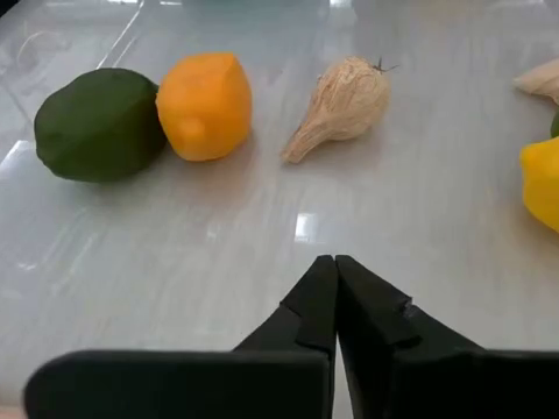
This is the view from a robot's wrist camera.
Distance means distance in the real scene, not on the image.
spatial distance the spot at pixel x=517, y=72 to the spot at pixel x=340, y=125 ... 15 centimeters
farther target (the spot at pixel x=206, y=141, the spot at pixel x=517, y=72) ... the spot at pixel x=517, y=72
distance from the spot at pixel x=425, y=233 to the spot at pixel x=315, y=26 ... 21 centimeters
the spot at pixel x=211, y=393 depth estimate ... 4 centimeters
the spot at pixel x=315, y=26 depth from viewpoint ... 31 centimeters
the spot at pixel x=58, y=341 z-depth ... 17 centimeters
